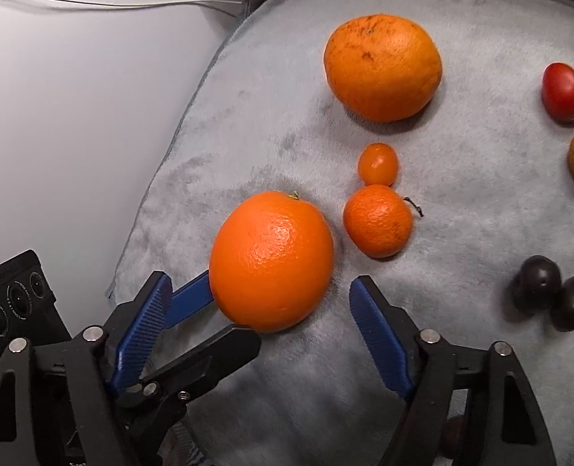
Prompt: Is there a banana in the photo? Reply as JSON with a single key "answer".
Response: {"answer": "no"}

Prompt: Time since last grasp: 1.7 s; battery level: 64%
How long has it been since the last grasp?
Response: It has been 1.7 s since the last grasp.

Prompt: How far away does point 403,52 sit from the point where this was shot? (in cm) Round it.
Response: Roughly 11 cm from the viewpoint.

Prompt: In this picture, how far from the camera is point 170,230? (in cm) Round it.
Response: Its depth is about 25 cm.

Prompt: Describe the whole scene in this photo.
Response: Several round fruits, mostly orange with some red and dark ones, are spread out on a grey cloth-like surface. A black gripper with blue pads reaches in from the bottom, with its fingers on either side of a large orange fruit. A plain pale grey area fills the upper left.

